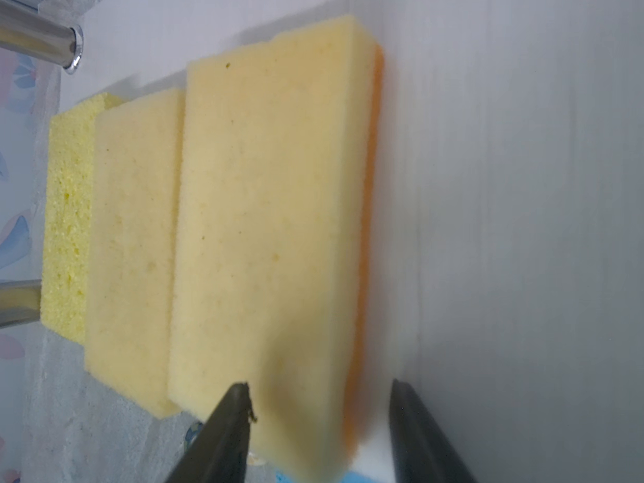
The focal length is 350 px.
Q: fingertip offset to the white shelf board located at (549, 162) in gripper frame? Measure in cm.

Right 5.4 cm, up 6.0 cm, forward 1.3 cm.

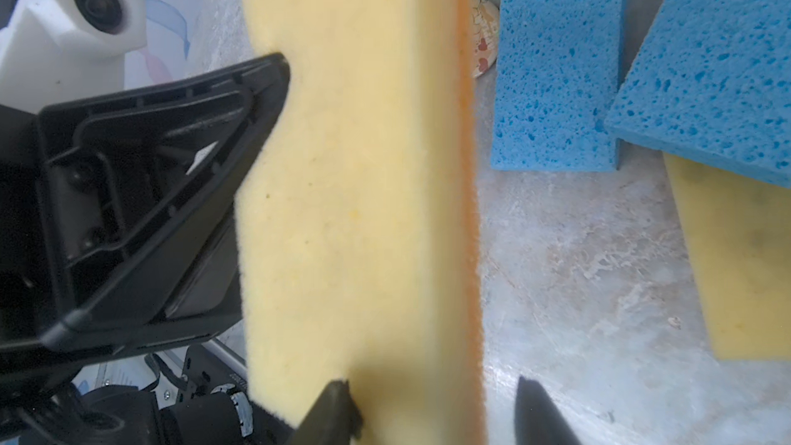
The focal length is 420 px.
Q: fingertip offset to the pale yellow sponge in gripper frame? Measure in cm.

Left 1.5 cm, up 4.4 cm, forward 1.8 cm.

